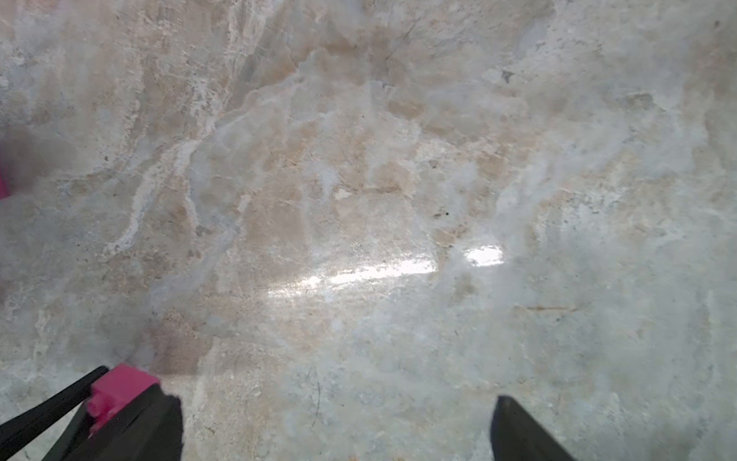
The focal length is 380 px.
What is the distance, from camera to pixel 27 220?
21.5cm

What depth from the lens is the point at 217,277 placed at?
0.218 m

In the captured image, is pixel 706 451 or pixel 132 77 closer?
pixel 132 77

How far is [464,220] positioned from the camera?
0.198 metres

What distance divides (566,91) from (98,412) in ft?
0.921

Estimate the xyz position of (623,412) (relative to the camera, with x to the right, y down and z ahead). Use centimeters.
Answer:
(14.0, 9.3, 22.9)

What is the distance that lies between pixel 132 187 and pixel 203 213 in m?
0.043

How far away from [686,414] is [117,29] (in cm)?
35.5

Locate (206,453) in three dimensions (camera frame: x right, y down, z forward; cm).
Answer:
(-11.1, 14.1, 26.4)

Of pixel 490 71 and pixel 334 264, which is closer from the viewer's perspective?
pixel 490 71

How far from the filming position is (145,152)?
0.197m

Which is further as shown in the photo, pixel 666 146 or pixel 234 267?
pixel 234 267

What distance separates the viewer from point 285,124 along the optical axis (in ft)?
0.616

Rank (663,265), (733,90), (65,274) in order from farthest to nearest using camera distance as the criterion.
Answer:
1. (65,274)
2. (663,265)
3. (733,90)

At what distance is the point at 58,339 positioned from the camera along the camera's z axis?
24.2 centimetres

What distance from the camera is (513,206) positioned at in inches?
7.66

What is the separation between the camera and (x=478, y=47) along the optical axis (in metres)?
0.171

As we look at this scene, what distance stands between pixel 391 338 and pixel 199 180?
0.134 metres

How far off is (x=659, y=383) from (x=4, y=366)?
40.8 centimetres

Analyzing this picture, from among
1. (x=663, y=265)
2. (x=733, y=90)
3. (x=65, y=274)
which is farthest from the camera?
(x=65, y=274)

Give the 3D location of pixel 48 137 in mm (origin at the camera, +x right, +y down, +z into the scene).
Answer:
(-178, -48, 197)

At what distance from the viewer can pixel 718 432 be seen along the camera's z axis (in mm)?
229

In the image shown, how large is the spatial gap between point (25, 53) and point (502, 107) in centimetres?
24.6
